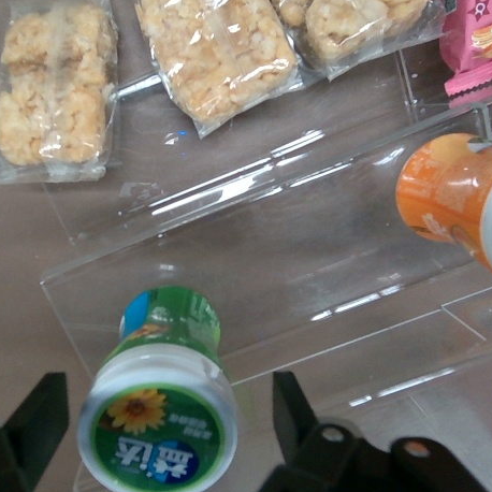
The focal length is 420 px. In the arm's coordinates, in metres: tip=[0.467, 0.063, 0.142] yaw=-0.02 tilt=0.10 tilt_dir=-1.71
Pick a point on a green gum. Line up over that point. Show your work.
Green gum: at (160, 410)
Going straight down, the gripper lands at: (173, 381)
Offset right in the image ≈ -0.003 m
Offset up in the image ≈ 0.001 m
Image right, in the arm's axes = (cos(yaw), sin(yaw)) = (cos(-0.02), sin(-0.02)) = (1.000, -0.020)
Image up, in the arm's axes = (-sin(yaw), cos(yaw)) = (0.020, 1.000)
Move = offset right * image right + offset up * image up = -0.003 * (1.000, -0.020) + 0.001 * (0.020, 1.000) = (-0.003, 0.001) m
Target = tip + move = (0.467, 0.063) + (-0.003, 0.001) = (0.464, 0.064) m
Distance to move = sqrt((-0.003)^2 + 0.001^2) = 0.003 m
Lined up before the move (within 0.02 m)? 0.003 < 0.02, so yes
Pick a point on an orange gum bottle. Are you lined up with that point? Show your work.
Orange gum bottle: at (474, 196)
Going straight down, the gripper lands at: (173, 381)
Offset right in the image ≈ 0.106 m
Offset up in the image ≈ 0.067 m
Image right, in the arm's axes = (cos(yaw), sin(yaw)) = (cos(-0.02), sin(-0.02)) = (1.000, -0.020)
Image up, in the arm's axes = (-sin(yaw), cos(yaw)) = (0.020, 1.000)
Move = offset right * image right + offset up * image up = 0.106 * (1.000, -0.020) + 0.067 * (0.020, 1.000) = (0.107, 0.065) m
Target = tip + move = (0.467, 0.063) + (0.107, 0.065) = (0.574, 0.128) m
Distance to move = sqrt(0.107^2 + 0.065^2) = 0.125 m
Lined up (within 0.02 m)? 0.125 >= 0.02, so no
